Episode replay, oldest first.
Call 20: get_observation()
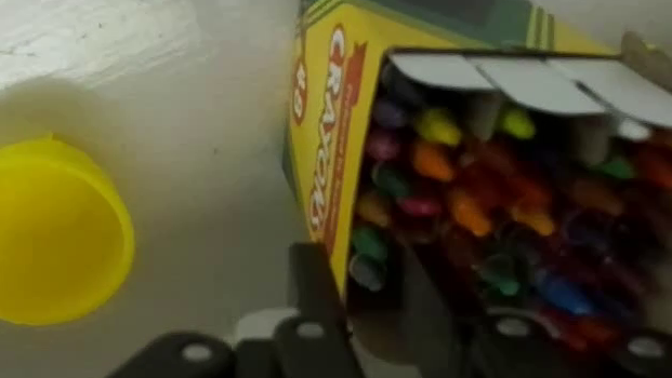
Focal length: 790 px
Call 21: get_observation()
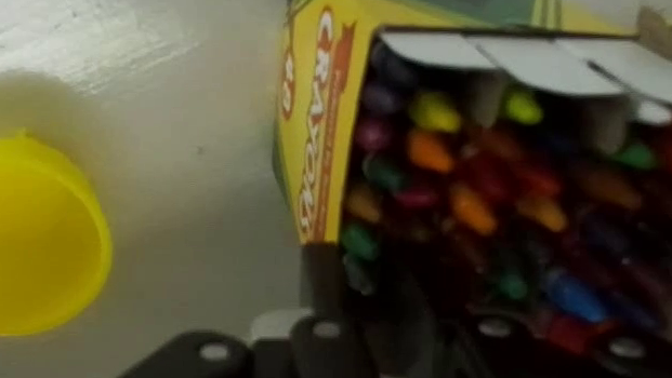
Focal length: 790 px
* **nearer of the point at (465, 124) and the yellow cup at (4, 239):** The point at (465, 124)
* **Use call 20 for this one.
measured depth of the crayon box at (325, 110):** 21.7 cm
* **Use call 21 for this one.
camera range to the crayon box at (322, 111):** 19.2 cm
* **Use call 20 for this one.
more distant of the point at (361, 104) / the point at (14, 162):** The point at (14, 162)
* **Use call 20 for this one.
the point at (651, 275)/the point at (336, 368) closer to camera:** The point at (336, 368)
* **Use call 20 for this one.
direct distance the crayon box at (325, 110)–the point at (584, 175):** 7.2 cm
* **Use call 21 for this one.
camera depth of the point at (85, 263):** 23.3 cm
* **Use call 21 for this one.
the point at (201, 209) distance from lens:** 26.6 cm
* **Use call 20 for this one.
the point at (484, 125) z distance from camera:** 16.9 cm
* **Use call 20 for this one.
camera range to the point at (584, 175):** 17.4 cm
